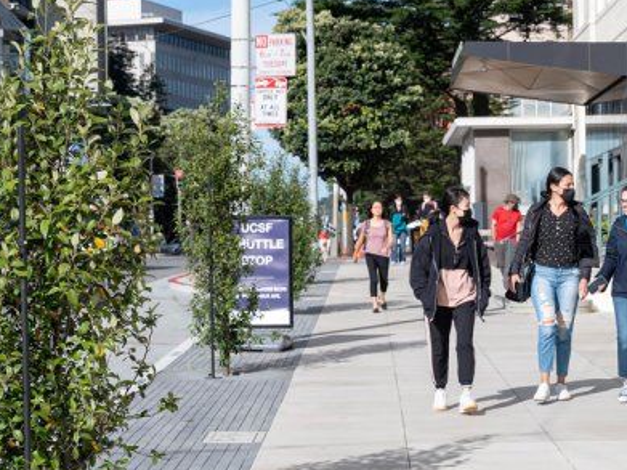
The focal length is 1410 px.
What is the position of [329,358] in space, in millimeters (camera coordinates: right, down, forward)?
(171, 1316, 15070)

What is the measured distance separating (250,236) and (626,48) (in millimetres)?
16863

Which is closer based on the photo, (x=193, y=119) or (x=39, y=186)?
(x=39, y=186)

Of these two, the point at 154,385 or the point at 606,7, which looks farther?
the point at 606,7

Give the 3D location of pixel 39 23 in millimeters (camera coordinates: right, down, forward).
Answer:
(-1143, -882, 5876)

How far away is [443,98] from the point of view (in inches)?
2422

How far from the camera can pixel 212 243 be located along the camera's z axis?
44.3 ft

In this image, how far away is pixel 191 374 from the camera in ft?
44.8

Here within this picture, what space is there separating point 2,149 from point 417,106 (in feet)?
185

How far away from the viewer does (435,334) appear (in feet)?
36.0

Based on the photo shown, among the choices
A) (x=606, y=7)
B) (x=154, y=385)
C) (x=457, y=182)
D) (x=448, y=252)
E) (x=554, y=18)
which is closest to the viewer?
(x=448, y=252)

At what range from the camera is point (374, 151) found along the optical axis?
61.3 metres

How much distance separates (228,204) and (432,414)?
3842mm

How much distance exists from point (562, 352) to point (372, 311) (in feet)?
36.3

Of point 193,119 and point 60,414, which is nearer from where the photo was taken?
point 60,414

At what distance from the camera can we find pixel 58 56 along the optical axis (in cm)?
581

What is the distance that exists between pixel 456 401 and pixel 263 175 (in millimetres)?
10945

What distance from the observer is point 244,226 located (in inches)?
589

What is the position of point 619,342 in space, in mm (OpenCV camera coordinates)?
(2456, 862, 11375)

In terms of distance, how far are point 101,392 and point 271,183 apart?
16068mm

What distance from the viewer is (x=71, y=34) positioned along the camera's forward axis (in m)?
5.89

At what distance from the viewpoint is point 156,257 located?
241 inches

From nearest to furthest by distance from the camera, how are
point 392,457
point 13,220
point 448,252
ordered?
point 13,220
point 392,457
point 448,252
